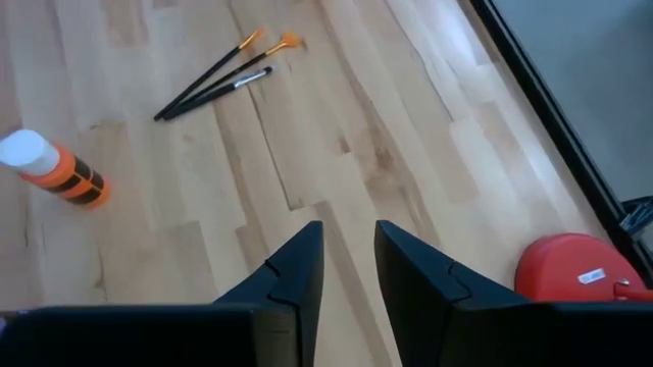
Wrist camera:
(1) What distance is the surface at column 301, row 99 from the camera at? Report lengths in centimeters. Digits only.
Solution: 38.7
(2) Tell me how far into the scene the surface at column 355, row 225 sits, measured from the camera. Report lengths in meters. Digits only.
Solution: 0.348
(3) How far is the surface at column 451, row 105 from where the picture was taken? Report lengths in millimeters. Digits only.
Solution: 424
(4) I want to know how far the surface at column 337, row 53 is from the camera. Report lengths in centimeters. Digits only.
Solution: 41.9
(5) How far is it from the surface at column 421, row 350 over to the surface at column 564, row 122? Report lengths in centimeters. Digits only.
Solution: 47.4
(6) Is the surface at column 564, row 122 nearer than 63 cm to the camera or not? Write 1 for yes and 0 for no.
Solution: 1
